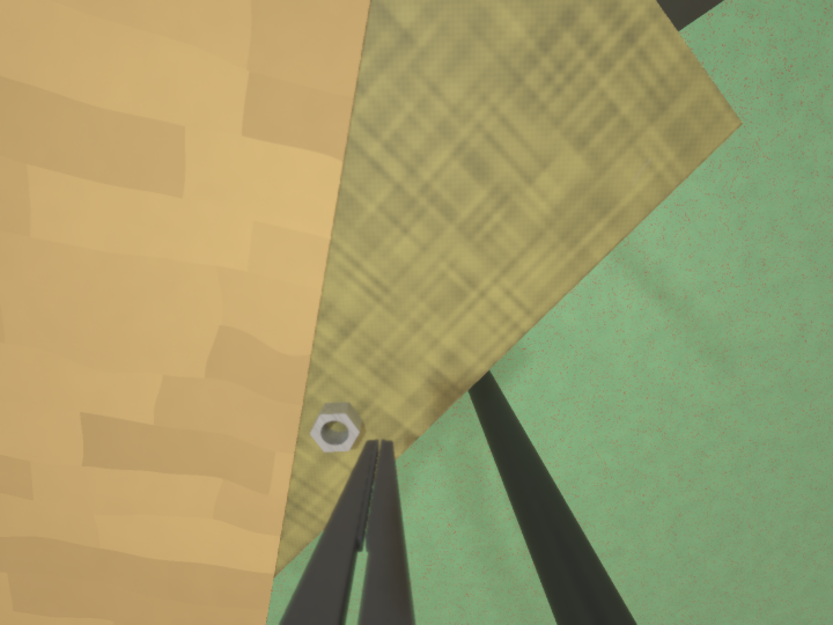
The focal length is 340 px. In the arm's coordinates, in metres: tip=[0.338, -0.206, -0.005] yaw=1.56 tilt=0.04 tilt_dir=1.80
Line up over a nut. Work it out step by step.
Nut: at (333, 436)
Spot straight below the gripper: (388, 366)
Error right in the image ≈ -0.026 m
Error up in the image ≈ -0.033 m
Image right, in the arm's axes = (cos(yaw), sin(yaw)) = (cos(1.56), sin(1.56)) = (0.011, 1.000)
Image up, in the arm's axes = (-sin(yaw), cos(yaw)) = (-1.000, 0.011)
Move = error right × image right + error up × image up = -0.026 × (0.011, 1.000) + (-0.033) × (-1.000, 0.011) = (0.033, -0.026) m
New position = tip + move = (0.338, -0.206) + (0.033, -0.026) = (0.371, -0.232) m
Distance to move = √(0.033² + (-0.026)²) = 0.042 m
Lined up before the move (within 0.02 m)? 0.042 ≥ 0.02, so no
